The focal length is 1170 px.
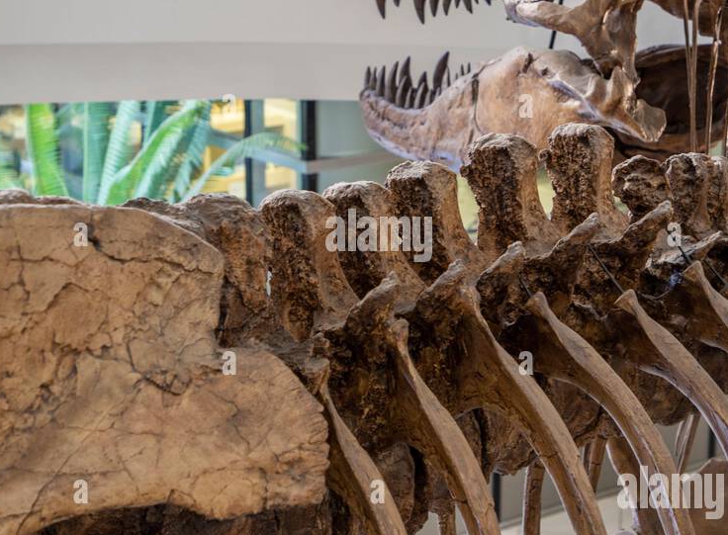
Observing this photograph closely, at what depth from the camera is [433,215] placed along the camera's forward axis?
221 centimetres

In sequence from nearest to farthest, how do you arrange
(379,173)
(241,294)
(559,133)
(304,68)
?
(241,294) < (559,133) < (304,68) < (379,173)

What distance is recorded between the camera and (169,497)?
169 cm

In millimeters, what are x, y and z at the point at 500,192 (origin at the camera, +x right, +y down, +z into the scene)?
(277, -153, 2370)

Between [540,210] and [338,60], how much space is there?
4.94 metres

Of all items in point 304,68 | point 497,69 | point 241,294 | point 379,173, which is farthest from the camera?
point 379,173

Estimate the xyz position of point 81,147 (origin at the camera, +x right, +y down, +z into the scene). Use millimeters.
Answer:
(-2516, -1066, 10445)

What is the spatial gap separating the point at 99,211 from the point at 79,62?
556 cm

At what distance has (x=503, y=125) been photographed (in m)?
3.59

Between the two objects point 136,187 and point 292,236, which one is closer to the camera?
point 292,236

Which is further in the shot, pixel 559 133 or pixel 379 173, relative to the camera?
pixel 379 173

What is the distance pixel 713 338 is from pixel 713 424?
27 centimetres

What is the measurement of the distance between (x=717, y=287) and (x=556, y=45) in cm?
501

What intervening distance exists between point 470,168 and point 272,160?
6.84m

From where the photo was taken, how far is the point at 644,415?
83.6 inches

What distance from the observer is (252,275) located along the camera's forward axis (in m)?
1.96

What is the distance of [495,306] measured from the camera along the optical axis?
221 cm

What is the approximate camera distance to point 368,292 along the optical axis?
215cm

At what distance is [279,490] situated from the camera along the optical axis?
1.76 m

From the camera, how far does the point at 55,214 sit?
5.45 feet

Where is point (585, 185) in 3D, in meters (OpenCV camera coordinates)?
(0.47, -0.17, 2.47)

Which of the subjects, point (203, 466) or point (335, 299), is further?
point (335, 299)

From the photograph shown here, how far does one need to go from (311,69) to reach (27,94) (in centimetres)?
171
